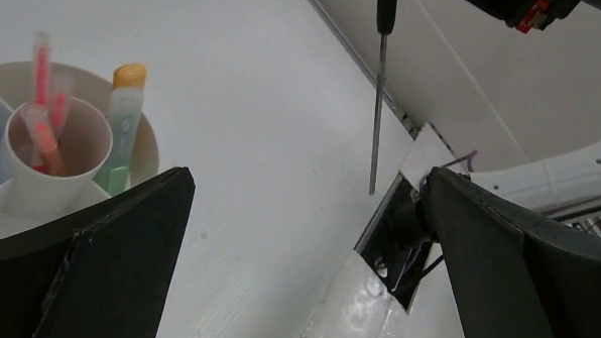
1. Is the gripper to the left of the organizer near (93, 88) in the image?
Nope
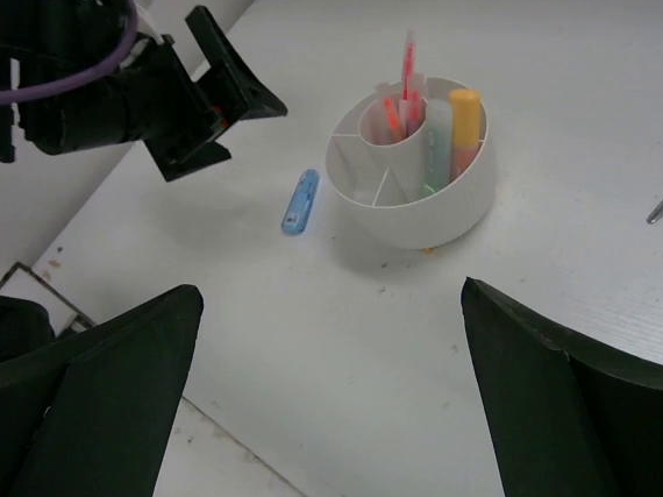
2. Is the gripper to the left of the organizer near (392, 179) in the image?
Yep
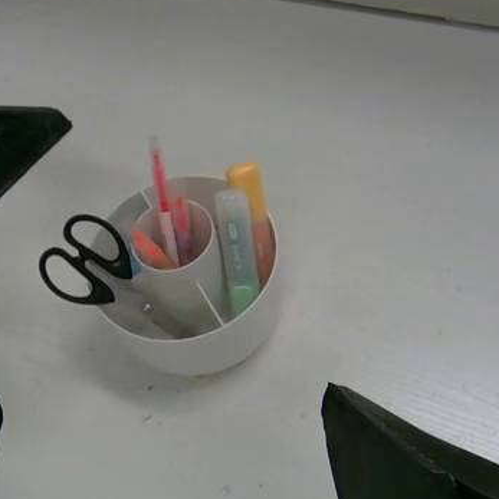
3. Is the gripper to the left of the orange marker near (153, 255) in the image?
Nope
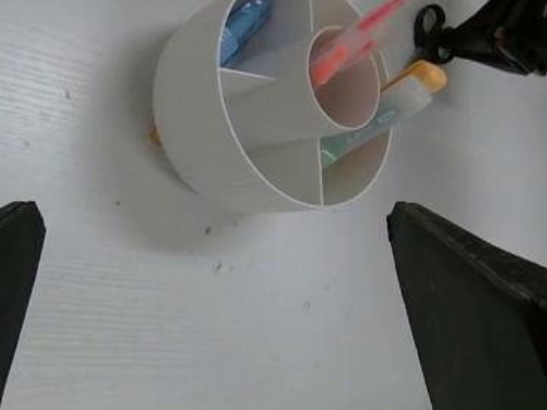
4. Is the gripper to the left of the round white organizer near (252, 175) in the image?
Yep
